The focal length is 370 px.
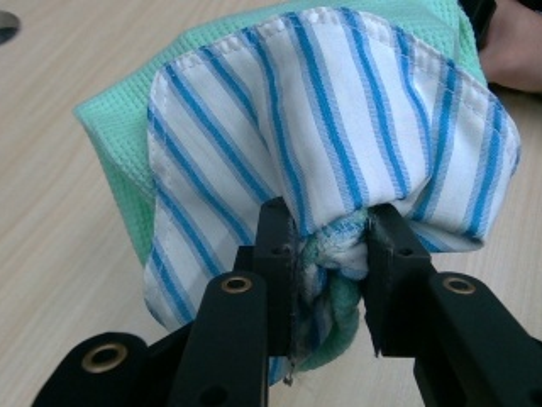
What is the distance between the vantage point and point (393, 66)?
9.1 centimetres

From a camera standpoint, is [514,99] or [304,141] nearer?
[304,141]

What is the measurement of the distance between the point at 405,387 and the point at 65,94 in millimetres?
339

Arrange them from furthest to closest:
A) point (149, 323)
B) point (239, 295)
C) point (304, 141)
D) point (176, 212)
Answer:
point (149, 323), point (176, 212), point (304, 141), point (239, 295)

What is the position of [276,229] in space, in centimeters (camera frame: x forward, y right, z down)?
(8.6, 0.2, 0.6)

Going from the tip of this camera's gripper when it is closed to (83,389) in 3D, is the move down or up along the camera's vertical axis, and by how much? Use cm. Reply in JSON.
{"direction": "down", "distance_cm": 1.8}

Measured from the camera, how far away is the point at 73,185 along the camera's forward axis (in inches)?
10.91

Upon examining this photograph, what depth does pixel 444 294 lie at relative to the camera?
0.216 ft

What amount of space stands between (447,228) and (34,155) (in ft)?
0.980

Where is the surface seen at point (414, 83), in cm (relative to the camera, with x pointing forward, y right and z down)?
(9.3, 3.7, -3.1)

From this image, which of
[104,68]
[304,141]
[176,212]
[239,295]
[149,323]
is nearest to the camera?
[239,295]

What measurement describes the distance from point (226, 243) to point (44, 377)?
0.607 ft

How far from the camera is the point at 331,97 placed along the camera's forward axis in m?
0.088

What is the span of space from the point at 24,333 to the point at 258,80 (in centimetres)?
22.7

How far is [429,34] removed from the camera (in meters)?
0.110

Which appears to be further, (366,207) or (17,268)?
(17,268)

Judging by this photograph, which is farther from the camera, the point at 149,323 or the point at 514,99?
the point at 514,99

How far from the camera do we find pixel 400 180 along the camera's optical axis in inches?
3.48

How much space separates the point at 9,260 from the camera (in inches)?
9.87

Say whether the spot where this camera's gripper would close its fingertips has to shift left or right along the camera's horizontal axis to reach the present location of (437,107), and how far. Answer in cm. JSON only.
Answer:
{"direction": "right", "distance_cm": 2.7}

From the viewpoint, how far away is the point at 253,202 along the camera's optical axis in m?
0.107

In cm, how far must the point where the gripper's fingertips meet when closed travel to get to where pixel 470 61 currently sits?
8.2

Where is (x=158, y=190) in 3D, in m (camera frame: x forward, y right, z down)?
(0.110, -0.033, -0.004)

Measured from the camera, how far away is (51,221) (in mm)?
264

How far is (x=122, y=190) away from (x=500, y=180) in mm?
119

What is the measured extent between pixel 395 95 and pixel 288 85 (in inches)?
1.05

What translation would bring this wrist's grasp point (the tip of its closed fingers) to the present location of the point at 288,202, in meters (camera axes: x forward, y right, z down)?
(-0.018, -0.012, -0.008)
